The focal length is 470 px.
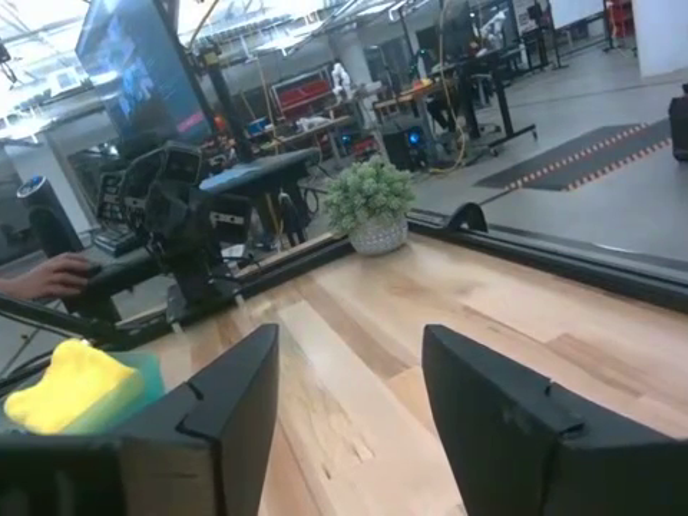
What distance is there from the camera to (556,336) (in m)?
0.416

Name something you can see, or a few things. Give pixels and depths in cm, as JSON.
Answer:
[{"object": "yellow towel", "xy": [69, 387], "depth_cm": 46.5}]

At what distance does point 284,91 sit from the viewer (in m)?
3.968

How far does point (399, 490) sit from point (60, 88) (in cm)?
449.3

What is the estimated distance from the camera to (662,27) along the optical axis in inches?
162.94

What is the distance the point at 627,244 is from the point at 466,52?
8.634ft

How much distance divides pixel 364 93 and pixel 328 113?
18.58 inches

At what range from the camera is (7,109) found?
3.610m

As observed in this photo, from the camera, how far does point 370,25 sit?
4.221 meters

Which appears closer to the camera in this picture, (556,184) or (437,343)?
(437,343)

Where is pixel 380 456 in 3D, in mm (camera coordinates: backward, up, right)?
(-343, -146, 26)

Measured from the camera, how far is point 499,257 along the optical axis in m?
0.598

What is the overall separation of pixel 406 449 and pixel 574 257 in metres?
0.293

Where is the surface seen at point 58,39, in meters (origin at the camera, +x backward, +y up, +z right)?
(-3.658, 1.822, -2.380)

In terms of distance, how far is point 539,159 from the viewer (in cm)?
376.2

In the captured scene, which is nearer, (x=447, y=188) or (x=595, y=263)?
(x=595, y=263)

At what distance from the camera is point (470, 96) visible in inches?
170.95

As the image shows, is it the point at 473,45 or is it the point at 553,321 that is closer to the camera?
the point at 553,321
